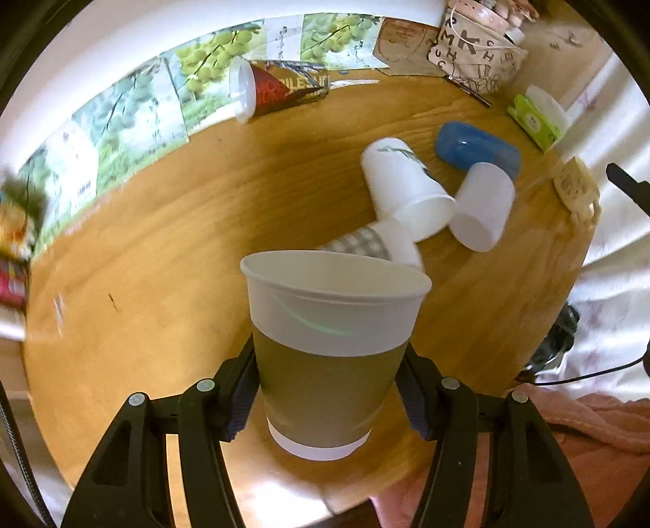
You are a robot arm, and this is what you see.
> Along the viewing direction, how far away is the blue plastic tumbler @ (x=477, y=148), in cm? Round it.
22
> How far back from the lens is the olive-banded white paper cup @ (x=331, y=349), in cm? Round it.
7
> Of the wooden counter @ (x=171, y=244) and the point at (x=384, y=112), which lies nearer to the camera?
wooden counter @ (x=171, y=244)
> How far off is the point at (x=234, y=365) from whoever took this picture, in cm? Round it.
8
> Tell me if the point at (x=431, y=380) is beyond 10 cm from the camera. True or false?
false
